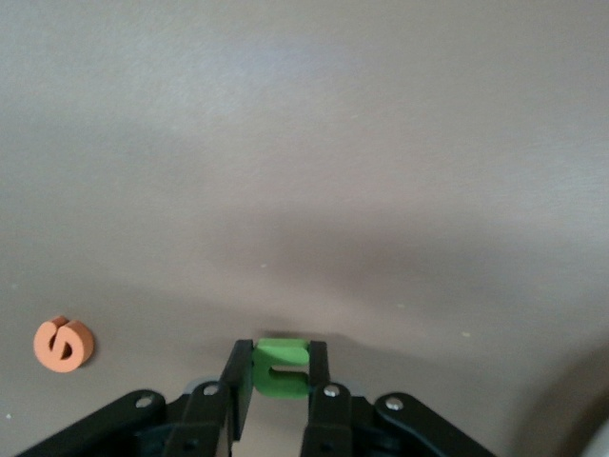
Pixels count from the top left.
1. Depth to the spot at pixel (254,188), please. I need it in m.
0.167 m
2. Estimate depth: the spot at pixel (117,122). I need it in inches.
6.5 in
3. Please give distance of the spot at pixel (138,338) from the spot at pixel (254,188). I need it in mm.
96 mm
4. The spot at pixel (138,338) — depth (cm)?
18.2 cm
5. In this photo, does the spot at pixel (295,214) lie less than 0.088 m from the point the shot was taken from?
nope
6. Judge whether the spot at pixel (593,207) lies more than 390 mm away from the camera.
nope
